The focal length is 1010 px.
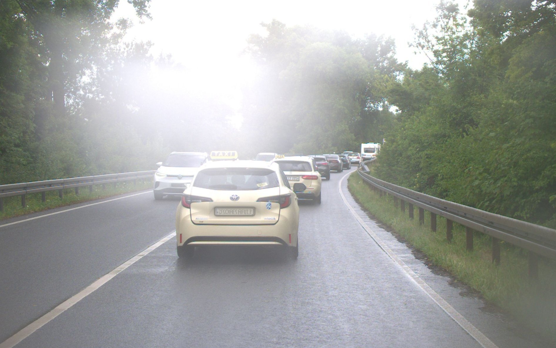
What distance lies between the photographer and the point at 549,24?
21.9 m

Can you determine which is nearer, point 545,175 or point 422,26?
point 545,175

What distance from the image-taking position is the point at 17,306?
1003 centimetres

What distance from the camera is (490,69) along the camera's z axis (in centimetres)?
2766

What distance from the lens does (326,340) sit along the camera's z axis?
8.33 meters

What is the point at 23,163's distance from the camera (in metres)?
35.3

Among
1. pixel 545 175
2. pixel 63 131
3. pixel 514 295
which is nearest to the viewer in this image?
pixel 514 295

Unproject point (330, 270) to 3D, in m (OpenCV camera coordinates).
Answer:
(0.70, 1.28, 13.48)

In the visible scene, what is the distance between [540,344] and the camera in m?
8.22

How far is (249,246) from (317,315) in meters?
3.87

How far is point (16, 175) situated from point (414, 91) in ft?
141

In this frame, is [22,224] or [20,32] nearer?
[22,224]

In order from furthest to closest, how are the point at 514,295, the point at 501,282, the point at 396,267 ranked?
the point at 396,267 → the point at 501,282 → the point at 514,295

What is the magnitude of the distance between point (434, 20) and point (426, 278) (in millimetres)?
46743

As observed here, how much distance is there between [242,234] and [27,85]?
20.7 m

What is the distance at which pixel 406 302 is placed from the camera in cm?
1076

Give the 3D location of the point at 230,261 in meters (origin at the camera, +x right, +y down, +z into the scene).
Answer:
(-0.65, 1.21, 13.94)

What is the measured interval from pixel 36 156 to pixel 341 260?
21.6m

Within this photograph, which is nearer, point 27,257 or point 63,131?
point 27,257

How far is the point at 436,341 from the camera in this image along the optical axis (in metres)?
8.31

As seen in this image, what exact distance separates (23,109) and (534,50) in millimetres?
18541

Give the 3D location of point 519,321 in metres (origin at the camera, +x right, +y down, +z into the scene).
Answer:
(2.24, 1.35, 9.35)

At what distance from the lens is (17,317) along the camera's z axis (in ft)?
30.4
